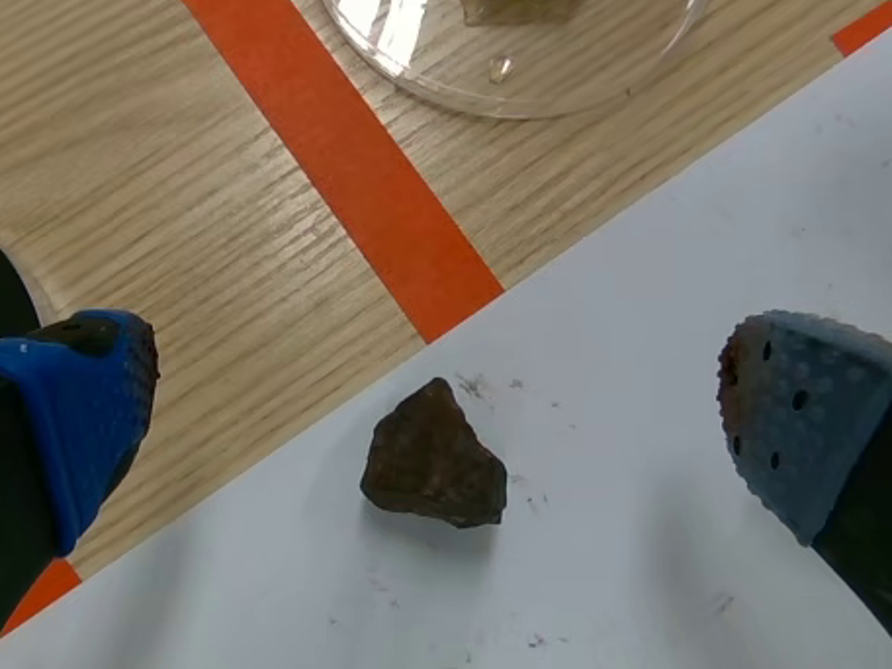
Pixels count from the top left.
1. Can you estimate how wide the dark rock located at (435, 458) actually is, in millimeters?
I'd put it at 24mm.
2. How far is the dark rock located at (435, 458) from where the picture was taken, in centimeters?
The depth is 13.4cm.
